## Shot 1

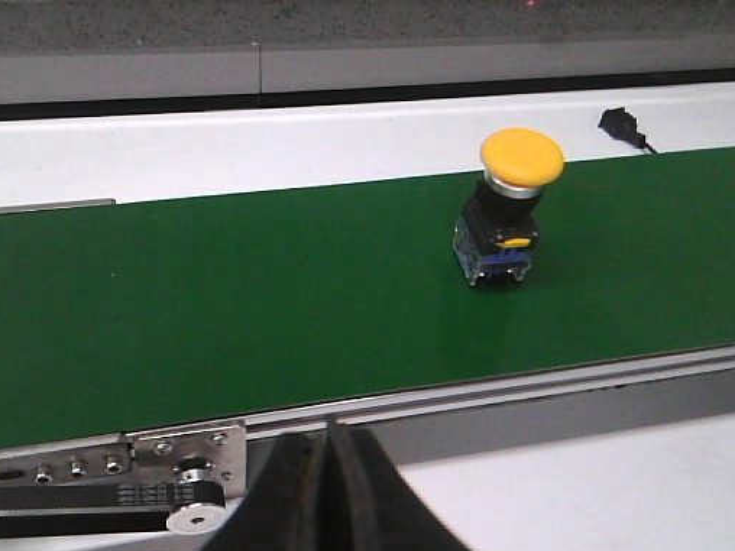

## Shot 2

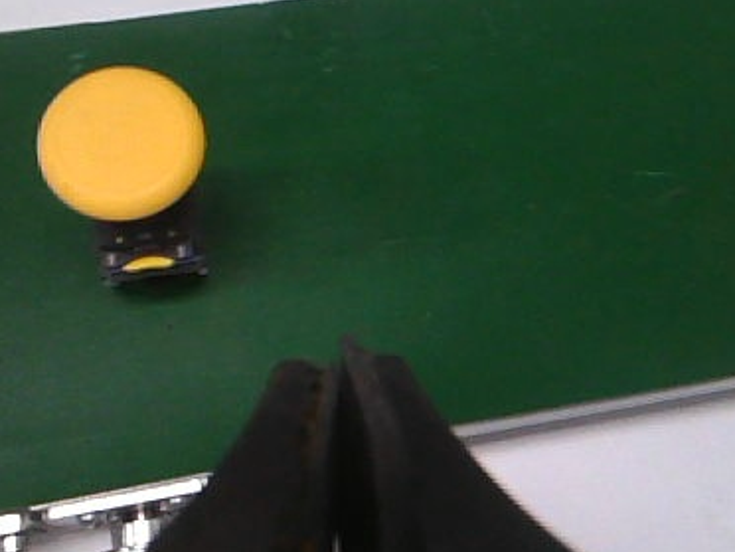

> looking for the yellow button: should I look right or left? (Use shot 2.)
Left.
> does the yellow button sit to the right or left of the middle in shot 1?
Right.
